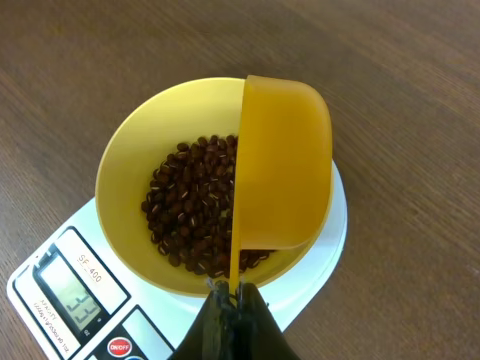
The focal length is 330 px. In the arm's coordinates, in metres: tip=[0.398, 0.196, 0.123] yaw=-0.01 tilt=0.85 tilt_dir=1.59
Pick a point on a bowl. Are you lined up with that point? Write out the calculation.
Bowl: pixel (192, 111)
Where the gripper would land if lowered vertically: (246, 314)
Gap right in the image ≈ -0.032 m
Gap up in the image ≈ 0.111 m
Image right, in the arm's axes = (cos(yaw), sin(yaw)) = (cos(-0.01), sin(-0.01)) = (1.000, -0.010)
Image up, in the arm's axes = (-sin(yaw), cos(yaw)) = (0.010, 1.000)
Move = gap right · image right + gap up · image up = -0.032 · (1.000, -0.010) + 0.111 · (0.010, 1.000) = (-0.031, 0.111) m
Goal = tip + move = (0.398, 0.196) + (-0.031, 0.111) = (0.367, 0.307) m
Length of the move = √((-0.031)² + 0.111²) = 0.115 m
Lined up (within 0.02 m)? 0.115 ≥ 0.02, so no
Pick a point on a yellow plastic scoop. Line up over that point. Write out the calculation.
Yellow plastic scoop: pixel (283, 163)
Where the gripper would land if lowered vertically: (246, 314)
Gap right in the image ≈ 0.015 m
Gap up in the image ≈ 0.044 m
Image right, in the arm's axes = (cos(yaw), sin(yaw)) = (cos(-0.01), sin(-0.01)) = (1.000, -0.010)
Image up, in the arm's axes = (-sin(yaw), cos(yaw)) = (0.010, 1.000)
Move = gap right · image right + gap up · image up = 0.015 · (1.000, -0.010) + 0.044 · (0.010, 1.000) = (0.015, 0.044) m
Goal = tip + move = (0.398, 0.196) + (0.015, 0.044) = (0.413, 0.240) m
Length of the move = √(0.015² + 0.044²) = 0.046 m
Already lined up (within 0.02 m)? 0.046 ≥ 0.02, so no
